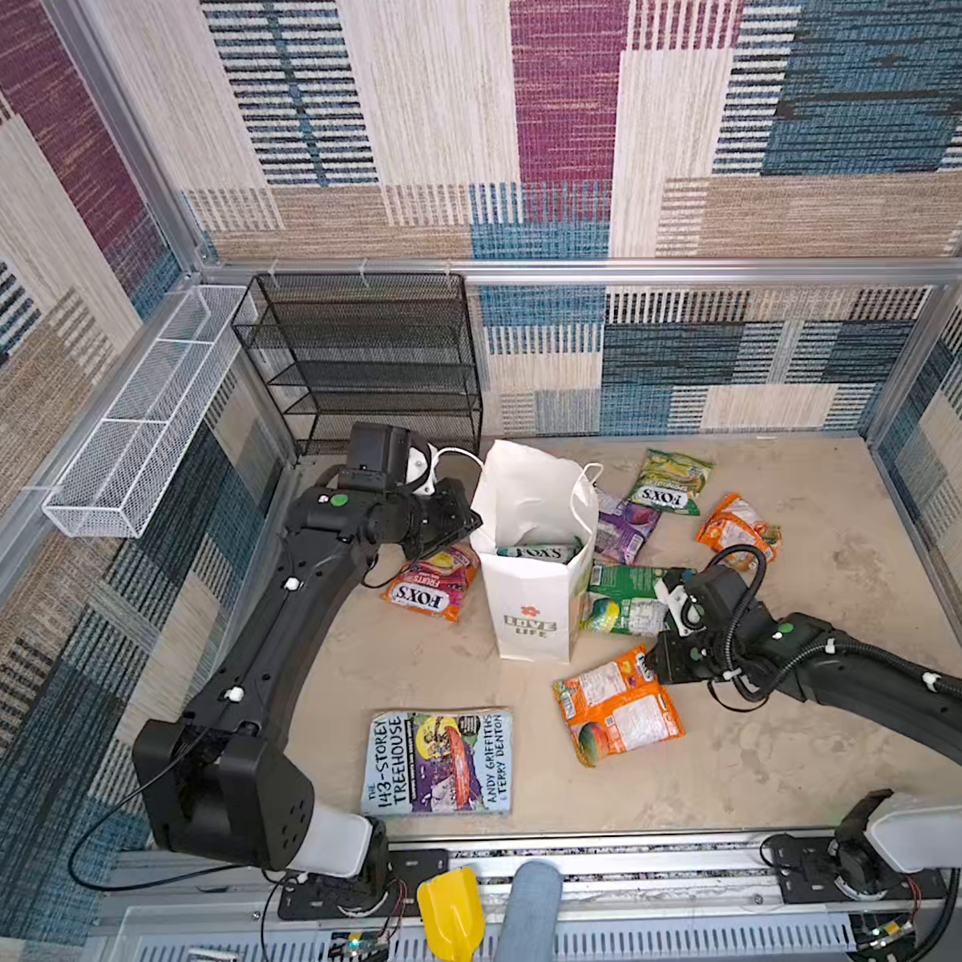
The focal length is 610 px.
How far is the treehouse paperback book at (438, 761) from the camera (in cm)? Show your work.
Actual size: about 19.7 cm
Edge pixels: (364, 761), (511, 761)
Size in the image = 511 - 364 = 147 px
Distance = focal length * actual size / size in the image = 610 * 19.7 / 147 = 81.7 cm
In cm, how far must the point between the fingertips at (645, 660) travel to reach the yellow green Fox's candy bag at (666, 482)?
37.8
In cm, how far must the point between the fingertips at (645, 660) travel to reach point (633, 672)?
2.4
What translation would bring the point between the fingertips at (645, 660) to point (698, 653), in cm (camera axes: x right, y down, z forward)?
4.7, -4.1, -12.2
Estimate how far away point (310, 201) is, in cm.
88.9
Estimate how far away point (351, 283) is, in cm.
95.0
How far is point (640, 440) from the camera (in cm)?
128.2
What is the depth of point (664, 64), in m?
0.766
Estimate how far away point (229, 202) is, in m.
0.888
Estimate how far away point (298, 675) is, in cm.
47.6
